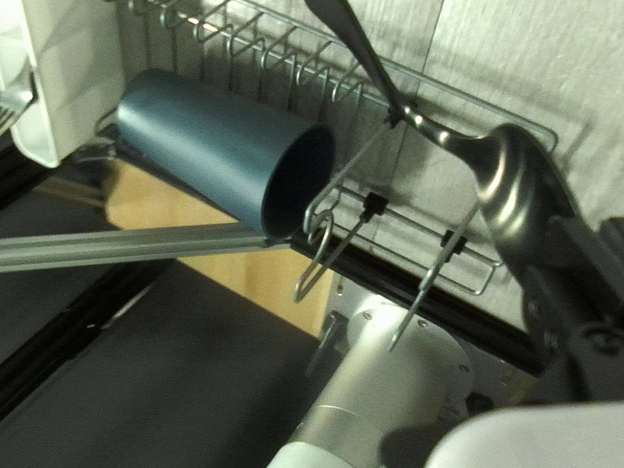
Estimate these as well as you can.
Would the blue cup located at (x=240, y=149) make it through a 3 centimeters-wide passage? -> No
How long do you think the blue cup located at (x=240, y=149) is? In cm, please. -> Looks like 15.8 centimeters.
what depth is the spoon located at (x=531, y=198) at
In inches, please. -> It's 6.3 inches away.
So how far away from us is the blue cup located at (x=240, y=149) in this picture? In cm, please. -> I'd say 42.4 centimeters.
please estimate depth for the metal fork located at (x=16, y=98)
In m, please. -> Around 0.457 meters.
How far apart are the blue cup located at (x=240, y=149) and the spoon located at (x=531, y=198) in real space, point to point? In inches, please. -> My estimate is 11.5 inches.
